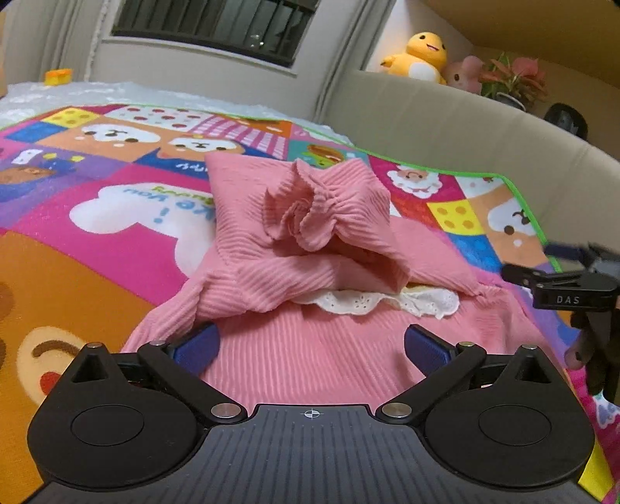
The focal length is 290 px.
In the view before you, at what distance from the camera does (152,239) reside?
16.2 centimetres

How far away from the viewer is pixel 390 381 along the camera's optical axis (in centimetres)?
14.2

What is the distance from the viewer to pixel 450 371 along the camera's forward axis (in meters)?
0.074

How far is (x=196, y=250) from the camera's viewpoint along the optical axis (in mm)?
178

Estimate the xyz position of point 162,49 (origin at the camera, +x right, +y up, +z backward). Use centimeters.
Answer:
(-96.6, 135.1, -132.3)

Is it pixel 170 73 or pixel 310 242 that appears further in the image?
pixel 170 73

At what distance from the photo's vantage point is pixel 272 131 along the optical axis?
2.113 ft

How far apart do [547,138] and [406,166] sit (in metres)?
0.341

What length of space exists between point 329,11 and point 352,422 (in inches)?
86.99

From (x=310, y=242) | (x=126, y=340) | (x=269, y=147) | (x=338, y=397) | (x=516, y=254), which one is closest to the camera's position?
(x=126, y=340)

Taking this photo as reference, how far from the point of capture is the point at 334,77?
63.54 inches

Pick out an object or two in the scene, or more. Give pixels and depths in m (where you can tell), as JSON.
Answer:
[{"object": "yellow duck plush", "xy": [422, 54], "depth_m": 0.956}, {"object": "pink ribbed garment", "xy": [294, 240]}, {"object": "white lace collar", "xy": [371, 302]}, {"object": "dark window", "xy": [217, 27]}, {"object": "colourful play mat", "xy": [97, 202], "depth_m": 0.162}, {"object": "beige padded wall", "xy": [445, 124], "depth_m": 0.641}]

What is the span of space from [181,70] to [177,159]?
5.646 feet

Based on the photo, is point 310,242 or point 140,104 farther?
point 140,104

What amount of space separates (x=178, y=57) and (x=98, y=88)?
1.111 meters

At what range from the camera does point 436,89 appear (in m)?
0.677

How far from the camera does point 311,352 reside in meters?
0.150

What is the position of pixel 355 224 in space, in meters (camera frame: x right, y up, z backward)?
(0.025, 0.019, -0.160)
